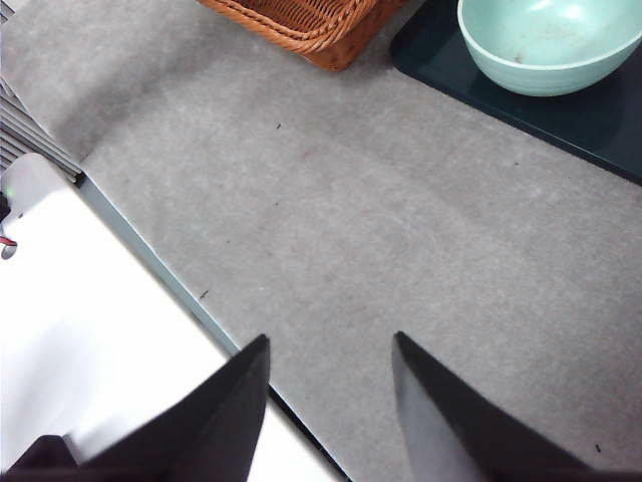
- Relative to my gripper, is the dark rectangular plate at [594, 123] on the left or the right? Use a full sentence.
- The dark rectangular plate at [594, 123] lies to the gripper's right.
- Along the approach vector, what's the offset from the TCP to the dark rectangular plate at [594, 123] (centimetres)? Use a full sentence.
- Counting only the direction the gripper points, the dark rectangular plate at [594, 123] is ahead of the jaw tips by 20.9 cm.
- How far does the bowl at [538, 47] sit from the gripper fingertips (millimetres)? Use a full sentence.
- Right now, the bowl at [538, 47] is 319 mm from the gripper tips.
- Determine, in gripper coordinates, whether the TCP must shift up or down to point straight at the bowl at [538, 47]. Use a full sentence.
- For pointing at the bowl at [538, 47], the required vertical shift in the tool frame is up.
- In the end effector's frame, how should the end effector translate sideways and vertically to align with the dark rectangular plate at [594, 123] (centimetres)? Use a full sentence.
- The alignment correction needed for the dark rectangular plate at [594, 123] in the gripper's frame is 17.8 cm right and 3.5 cm up.
